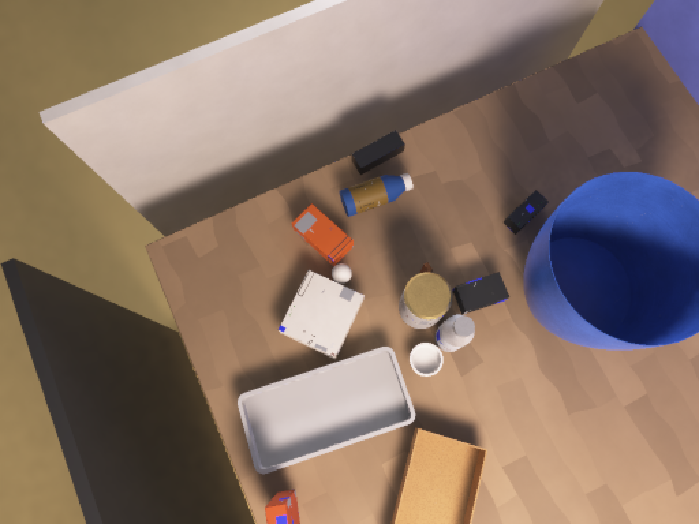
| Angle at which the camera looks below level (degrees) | 75 deg |
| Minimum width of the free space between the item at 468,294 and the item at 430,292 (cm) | 2.7 cm |
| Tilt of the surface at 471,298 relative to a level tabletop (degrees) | 0 deg |
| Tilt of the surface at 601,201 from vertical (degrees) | 6 deg |
